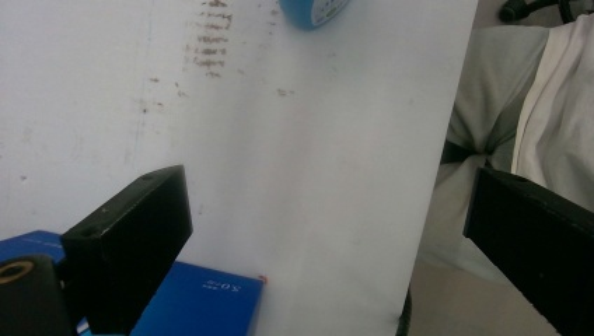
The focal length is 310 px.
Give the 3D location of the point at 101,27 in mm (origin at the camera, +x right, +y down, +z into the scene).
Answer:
(-191, -138, 294)

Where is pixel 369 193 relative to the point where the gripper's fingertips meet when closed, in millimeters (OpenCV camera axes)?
(61, 18, 184)

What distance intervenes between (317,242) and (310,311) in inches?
2.86

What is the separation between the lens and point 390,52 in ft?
0.937

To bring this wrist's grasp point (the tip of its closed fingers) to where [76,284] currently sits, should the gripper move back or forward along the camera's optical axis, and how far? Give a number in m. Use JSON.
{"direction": "back", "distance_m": 0.052}

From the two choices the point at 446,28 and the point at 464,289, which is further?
the point at 464,289

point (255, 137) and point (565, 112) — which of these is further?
point (565, 112)

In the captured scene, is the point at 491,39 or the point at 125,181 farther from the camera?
the point at 491,39

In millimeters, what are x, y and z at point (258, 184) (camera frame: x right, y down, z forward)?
(-39, 16, 301)

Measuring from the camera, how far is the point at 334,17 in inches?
11.20

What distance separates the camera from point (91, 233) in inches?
2.46

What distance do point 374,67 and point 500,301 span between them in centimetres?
101.0

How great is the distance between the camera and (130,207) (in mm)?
70

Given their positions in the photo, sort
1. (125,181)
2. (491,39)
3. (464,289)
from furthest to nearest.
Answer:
1. (464,289)
2. (491,39)
3. (125,181)

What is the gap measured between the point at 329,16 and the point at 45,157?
315 mm

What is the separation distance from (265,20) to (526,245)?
11.05 inches

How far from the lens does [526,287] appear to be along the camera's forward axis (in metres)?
0.073

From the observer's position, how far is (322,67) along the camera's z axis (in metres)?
0.289

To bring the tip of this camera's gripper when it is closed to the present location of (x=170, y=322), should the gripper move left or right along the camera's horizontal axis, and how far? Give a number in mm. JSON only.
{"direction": "left", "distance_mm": 102}

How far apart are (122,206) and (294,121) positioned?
0.234 m

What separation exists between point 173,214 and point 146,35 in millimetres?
274

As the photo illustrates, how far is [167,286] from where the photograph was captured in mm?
266

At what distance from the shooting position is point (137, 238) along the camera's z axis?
0.072 metres

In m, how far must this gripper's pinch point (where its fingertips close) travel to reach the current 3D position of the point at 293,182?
0.187

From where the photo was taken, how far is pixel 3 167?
0.311m

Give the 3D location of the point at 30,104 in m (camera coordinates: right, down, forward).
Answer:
(-0.269, -0.065, 0.304)

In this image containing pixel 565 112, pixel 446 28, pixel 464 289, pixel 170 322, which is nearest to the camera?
pixel 170 322
